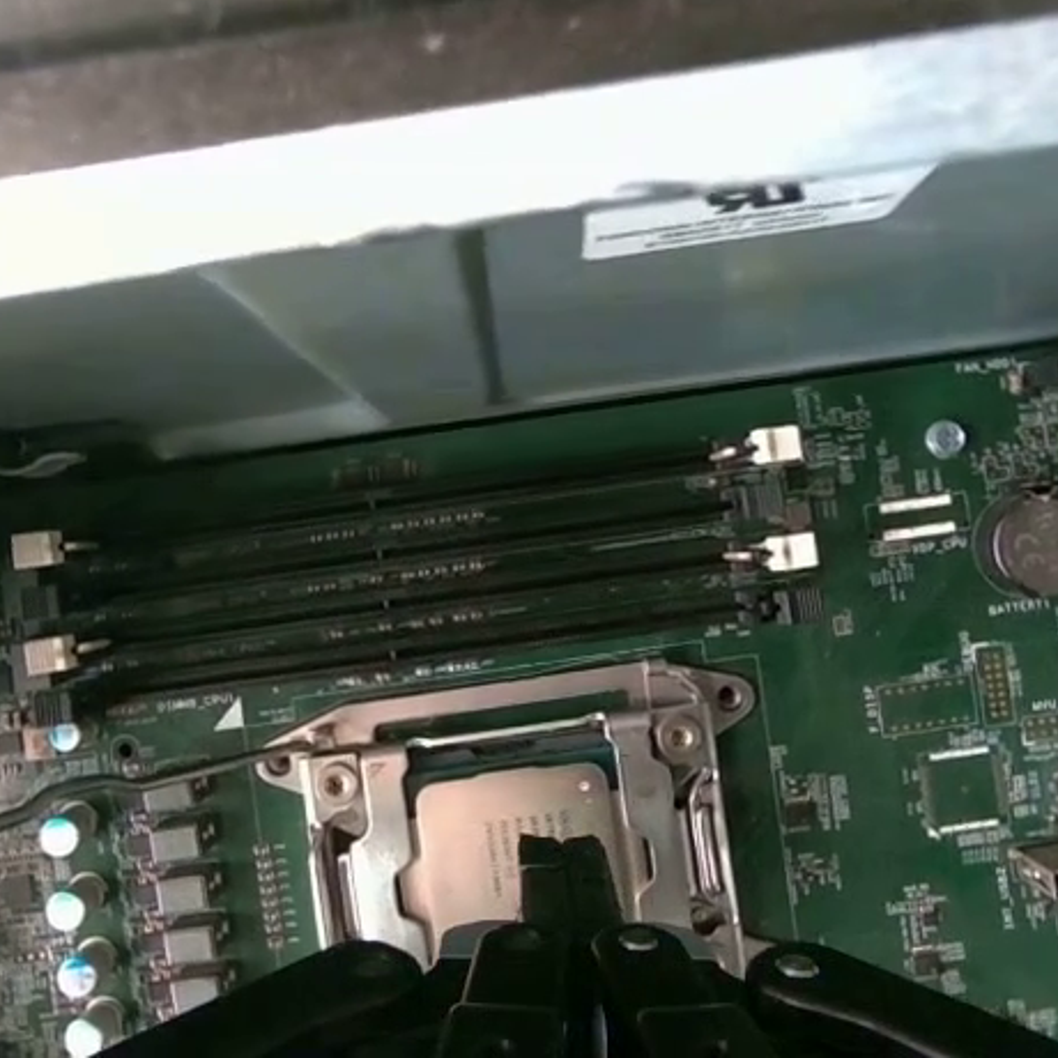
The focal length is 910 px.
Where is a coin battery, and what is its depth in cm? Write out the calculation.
Location: (1033, 543)
Edges: (1038, 493), (1038, 596)
Size in pixels = 596 - 493 = 103 px
True size: about 2.1 cm
Distance from the camera = focal length * true size / size in pixels = 910 * 2.1 / 103 = 18.6 cm
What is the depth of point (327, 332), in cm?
10.5
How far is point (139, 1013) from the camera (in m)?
0.19
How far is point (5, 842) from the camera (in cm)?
19.0
